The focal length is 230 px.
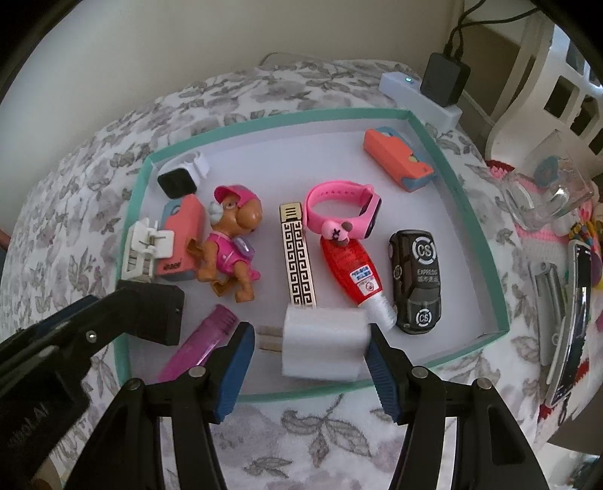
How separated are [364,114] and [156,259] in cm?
23.2

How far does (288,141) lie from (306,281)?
15.1 centimetres

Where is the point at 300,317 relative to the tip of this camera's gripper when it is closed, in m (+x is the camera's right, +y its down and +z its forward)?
(-0.003, -0.012, -0.024)

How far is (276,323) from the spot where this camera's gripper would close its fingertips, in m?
0.033

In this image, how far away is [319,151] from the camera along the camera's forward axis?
202mm

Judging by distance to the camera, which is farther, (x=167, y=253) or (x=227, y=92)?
(x=227, y=92)

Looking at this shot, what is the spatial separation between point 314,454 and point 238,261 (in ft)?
0.475

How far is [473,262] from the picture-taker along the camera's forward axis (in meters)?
0.153

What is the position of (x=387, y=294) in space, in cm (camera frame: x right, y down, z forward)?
(5.6, 2.0, 15.3)

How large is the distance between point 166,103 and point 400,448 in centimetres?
55.6

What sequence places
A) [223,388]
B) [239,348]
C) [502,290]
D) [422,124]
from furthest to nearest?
[422,124] → [502,290] → [239,348] → [223,388]

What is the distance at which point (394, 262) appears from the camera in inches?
5.99

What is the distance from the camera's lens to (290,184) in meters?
0.190

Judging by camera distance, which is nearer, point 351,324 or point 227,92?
point 351,324

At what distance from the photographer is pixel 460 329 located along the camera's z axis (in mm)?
143

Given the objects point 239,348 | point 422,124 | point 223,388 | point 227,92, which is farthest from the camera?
point 227,92

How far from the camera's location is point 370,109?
0.189m

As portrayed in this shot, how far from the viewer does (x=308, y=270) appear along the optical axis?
0.143 meters

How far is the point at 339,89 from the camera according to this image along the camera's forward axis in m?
0.246

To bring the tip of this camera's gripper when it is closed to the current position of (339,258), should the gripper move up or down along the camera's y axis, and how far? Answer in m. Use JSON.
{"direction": "up", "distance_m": 0.041}

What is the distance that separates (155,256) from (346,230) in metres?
0.136

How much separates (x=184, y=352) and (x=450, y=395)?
151mm

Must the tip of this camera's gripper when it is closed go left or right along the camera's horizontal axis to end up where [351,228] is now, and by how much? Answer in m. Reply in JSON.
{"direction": "right", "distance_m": 0.026}

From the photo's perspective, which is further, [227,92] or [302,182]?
[227,92]

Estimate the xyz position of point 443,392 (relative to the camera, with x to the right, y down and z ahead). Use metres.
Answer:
(0.047, 0.043, 0.060)

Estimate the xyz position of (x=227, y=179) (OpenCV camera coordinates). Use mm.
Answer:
(-72, -80, 197)

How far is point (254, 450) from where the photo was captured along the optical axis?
12.5cm
